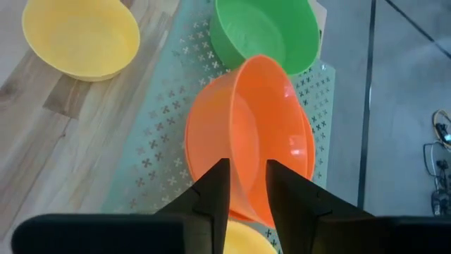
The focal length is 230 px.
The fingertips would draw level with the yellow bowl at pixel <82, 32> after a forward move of 24 cm.
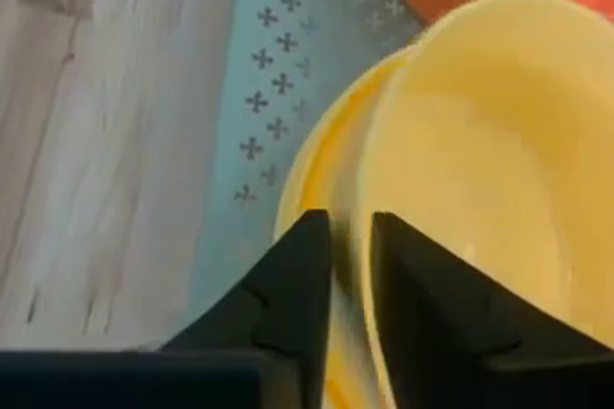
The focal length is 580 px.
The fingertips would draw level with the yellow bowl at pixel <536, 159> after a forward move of 5 cm.
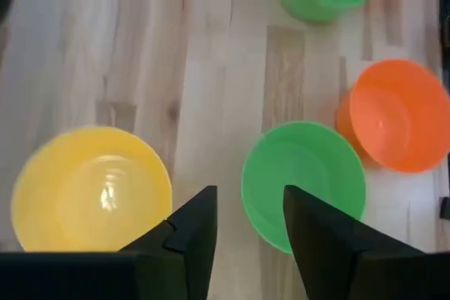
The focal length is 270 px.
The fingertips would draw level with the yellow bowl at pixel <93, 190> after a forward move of 13 cm.
